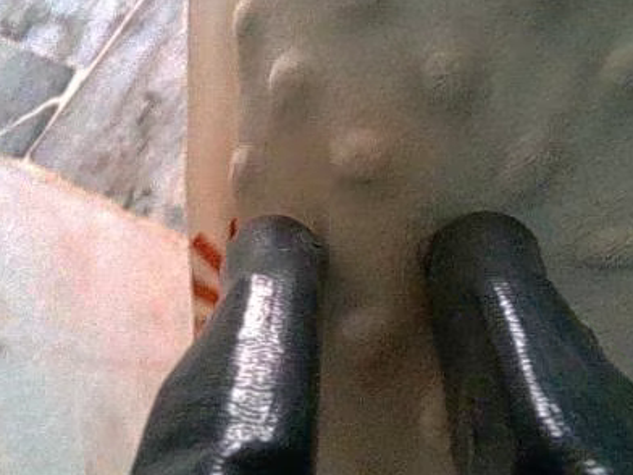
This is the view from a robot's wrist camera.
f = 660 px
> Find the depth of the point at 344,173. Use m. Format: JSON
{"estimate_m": 0.096}
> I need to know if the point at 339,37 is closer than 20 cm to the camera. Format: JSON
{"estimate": true}
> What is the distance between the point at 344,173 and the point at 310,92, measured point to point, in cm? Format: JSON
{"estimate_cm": 1.3}
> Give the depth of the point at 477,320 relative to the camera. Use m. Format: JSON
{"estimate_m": 0.073}
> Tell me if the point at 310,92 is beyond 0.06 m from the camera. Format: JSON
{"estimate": true}
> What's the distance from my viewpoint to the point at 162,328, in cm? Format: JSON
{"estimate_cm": 49.2}
